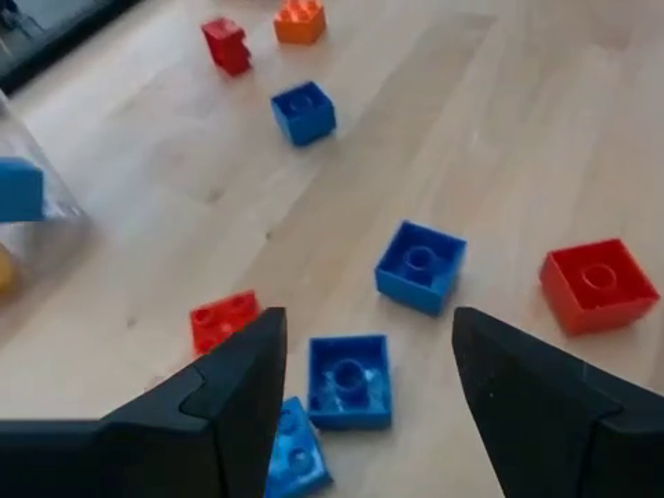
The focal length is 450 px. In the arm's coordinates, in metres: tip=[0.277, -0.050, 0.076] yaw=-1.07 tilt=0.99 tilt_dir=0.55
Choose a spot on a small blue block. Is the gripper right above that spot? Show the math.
Small blue block: at (349, 379)
Going straight down, the gripper lands at: (368, 419)
Error right in the picture ≈ -0.007 m
Error up in the picture ≈ 0.016 m
Picture right, in the arm's axes = (cos(yaw), sin(yaw)) = (cos(-1.07), sin(-1.07)) = (0.480, -0.877)
Picture up, in the arm's axes = (-sin(yaw), cos(yaw)) = (0.877, 0.480)
Move = error right * picture right + error up * picture up = -0.007 * (0.480, -0.877) + 0.016 * (0.877, 0.480) = (0.011, 0.014) m
New position = tip + move = (0.277, -0.050) + (0.011, 0.014) = (0.288, -0.036) m
Length of the move = sqrt(0.011^2 + 0.014^2) = 0.018 m
Lined up (within 0.02 m)? 0.018 < 0.02, so yes
